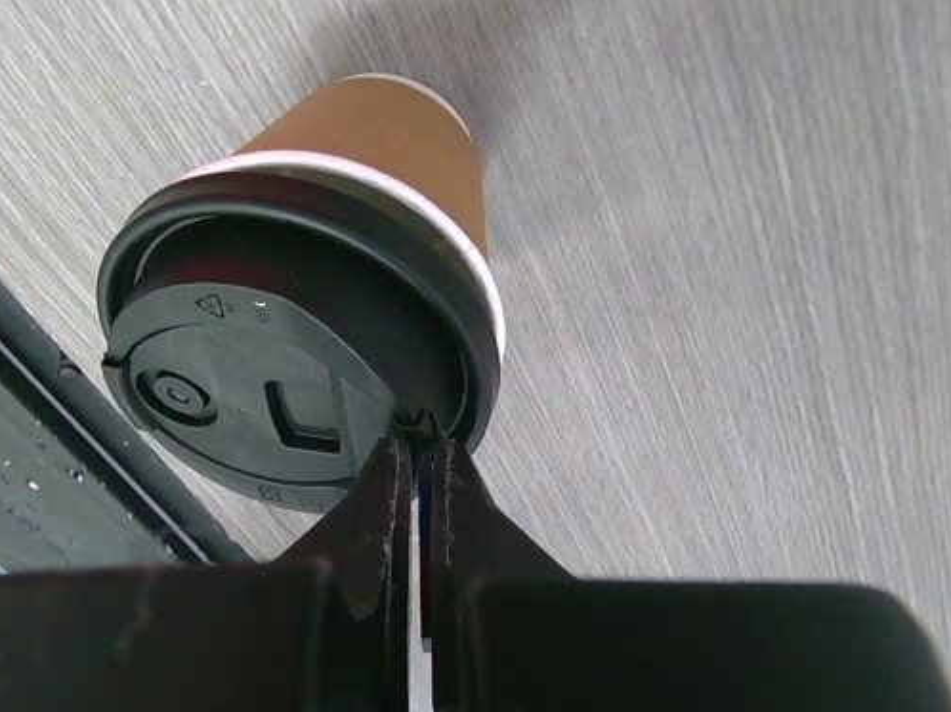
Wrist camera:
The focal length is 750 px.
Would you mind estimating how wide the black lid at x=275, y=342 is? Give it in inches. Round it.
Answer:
3in
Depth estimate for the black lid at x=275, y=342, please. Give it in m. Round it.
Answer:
0.14m
